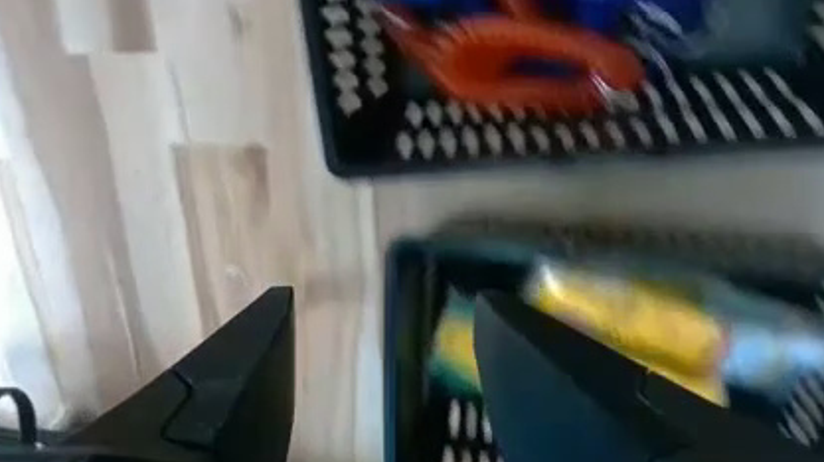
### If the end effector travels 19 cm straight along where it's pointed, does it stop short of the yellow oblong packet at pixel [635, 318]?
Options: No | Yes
No

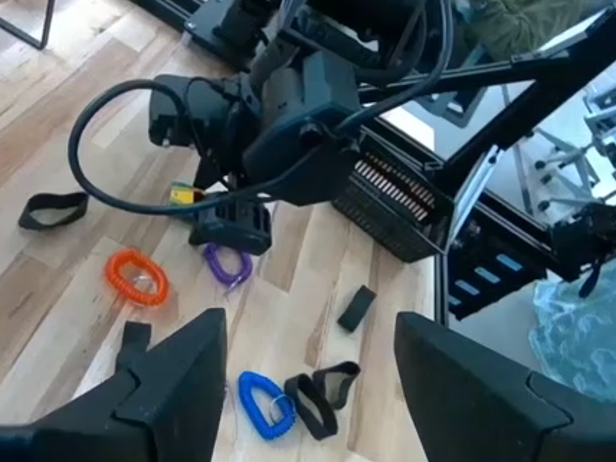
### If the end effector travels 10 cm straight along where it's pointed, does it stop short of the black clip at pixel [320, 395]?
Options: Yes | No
Yes

